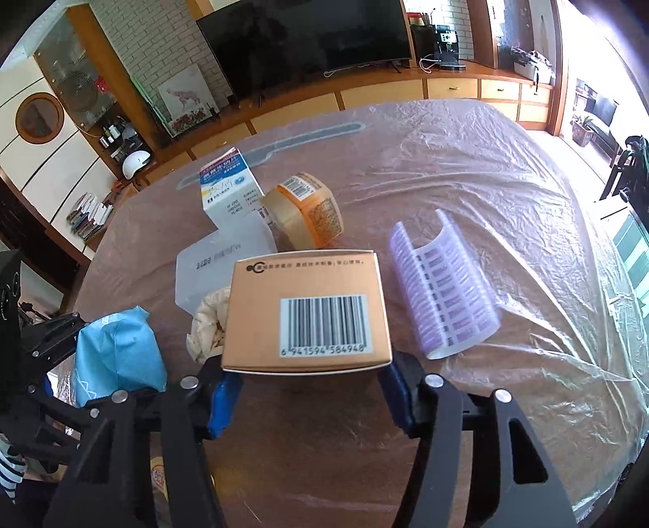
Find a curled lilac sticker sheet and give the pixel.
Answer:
(441, 288)

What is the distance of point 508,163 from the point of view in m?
0.162

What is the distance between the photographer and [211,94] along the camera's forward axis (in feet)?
4.685

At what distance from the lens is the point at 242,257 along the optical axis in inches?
6.15

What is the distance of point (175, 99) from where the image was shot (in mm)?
1349

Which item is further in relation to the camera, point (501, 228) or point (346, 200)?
point (346, 200)

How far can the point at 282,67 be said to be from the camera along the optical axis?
1145 millimetres

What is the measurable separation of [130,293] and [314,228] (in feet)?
0.696

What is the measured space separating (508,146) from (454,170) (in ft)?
0.313

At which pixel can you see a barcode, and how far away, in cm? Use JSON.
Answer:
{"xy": [308, 308], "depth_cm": 8.8}

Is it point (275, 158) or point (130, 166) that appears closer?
point (275, 158)

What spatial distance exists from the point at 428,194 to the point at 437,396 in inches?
5.90

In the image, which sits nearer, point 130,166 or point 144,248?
point 144,248

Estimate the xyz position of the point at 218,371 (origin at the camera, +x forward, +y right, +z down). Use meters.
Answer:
(0.083, -0.035, 0.036)

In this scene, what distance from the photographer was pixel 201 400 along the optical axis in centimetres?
7.0

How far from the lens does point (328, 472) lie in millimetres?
96

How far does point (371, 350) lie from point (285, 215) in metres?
0.092

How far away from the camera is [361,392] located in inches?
4.51

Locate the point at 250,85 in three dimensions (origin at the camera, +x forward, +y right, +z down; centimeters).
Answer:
(121.7, -39.5, -119.5)
